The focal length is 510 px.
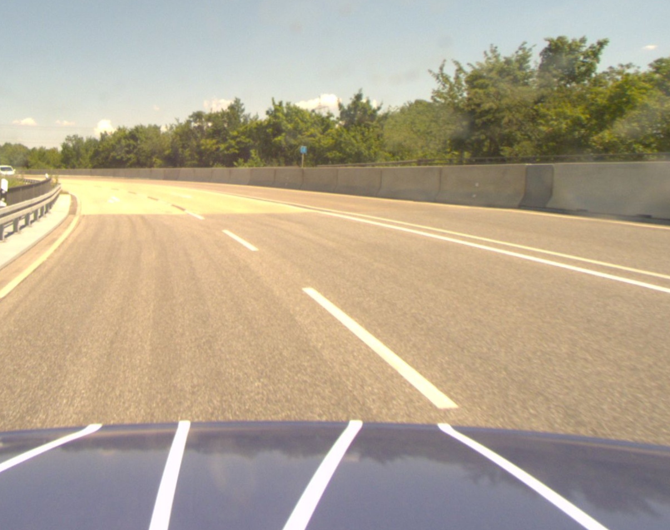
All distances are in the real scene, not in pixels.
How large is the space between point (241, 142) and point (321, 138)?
11417mm

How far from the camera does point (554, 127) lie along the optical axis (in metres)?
21.5

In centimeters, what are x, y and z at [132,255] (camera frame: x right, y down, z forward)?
(-379, -8, 903)

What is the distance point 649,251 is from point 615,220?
3.19 m

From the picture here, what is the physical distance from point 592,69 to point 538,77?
10.00 feet

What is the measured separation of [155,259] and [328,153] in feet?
119

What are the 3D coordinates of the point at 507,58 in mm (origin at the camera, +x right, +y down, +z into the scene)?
(7941, -10119, 26693)

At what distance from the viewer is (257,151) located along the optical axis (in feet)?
156

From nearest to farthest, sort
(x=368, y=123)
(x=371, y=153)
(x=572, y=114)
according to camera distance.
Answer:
1. (x=572, y=114)
2. (x=368, y=123)
3. (x=371, y=153)

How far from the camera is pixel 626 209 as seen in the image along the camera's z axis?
1286cm

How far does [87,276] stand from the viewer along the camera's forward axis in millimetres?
7346

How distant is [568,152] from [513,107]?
10.4 ft

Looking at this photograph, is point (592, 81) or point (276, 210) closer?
point (276, 210)

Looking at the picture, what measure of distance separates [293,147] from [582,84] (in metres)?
27.9

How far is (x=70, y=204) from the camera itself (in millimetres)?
19694

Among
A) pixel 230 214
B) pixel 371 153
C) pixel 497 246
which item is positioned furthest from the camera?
pixel 371 153

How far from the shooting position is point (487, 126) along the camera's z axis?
85.3 feet

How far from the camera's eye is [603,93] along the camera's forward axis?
21232 millimetres

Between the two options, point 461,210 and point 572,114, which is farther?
point 572,114

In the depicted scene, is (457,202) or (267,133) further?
(267,133)

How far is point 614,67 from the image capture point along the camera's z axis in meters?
22.8

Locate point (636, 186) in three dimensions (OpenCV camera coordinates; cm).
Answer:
(589, -179, 1266)

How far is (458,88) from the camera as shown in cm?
2920
